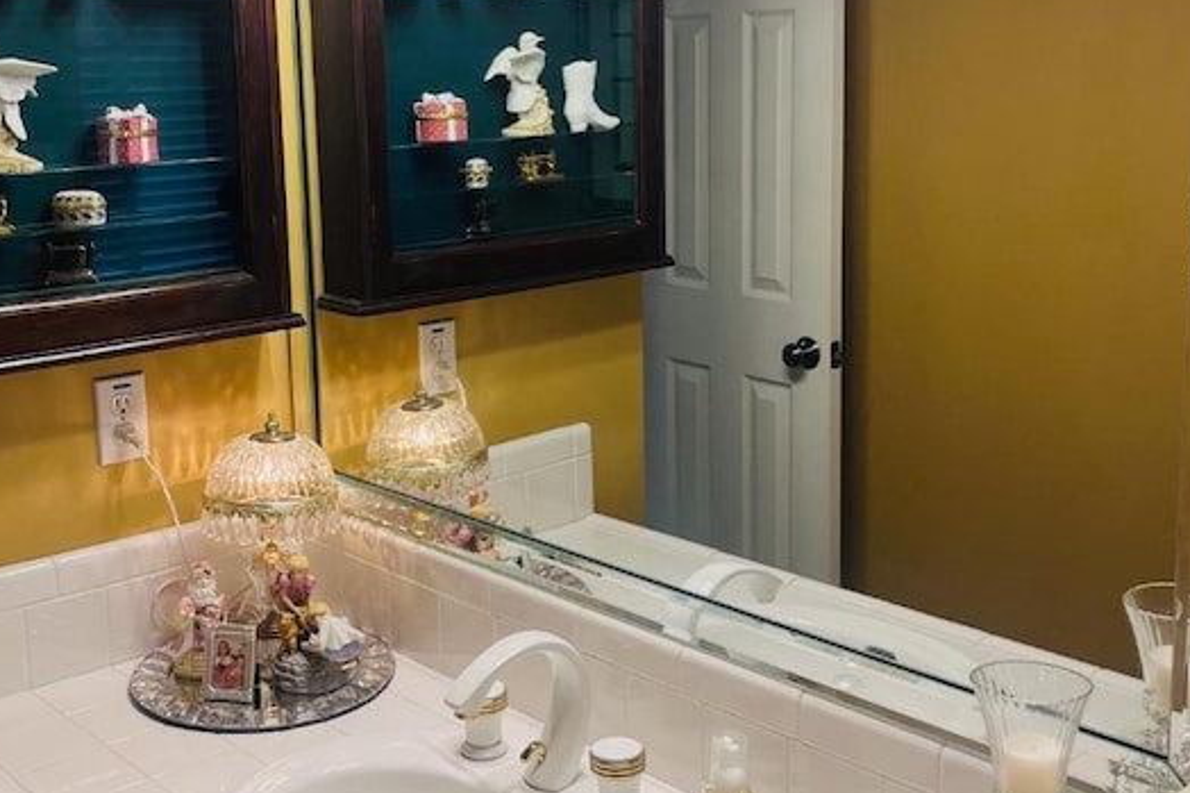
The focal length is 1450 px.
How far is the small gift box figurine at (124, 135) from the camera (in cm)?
182.6
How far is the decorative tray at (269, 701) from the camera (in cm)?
174.2
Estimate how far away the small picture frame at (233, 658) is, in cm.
175.4
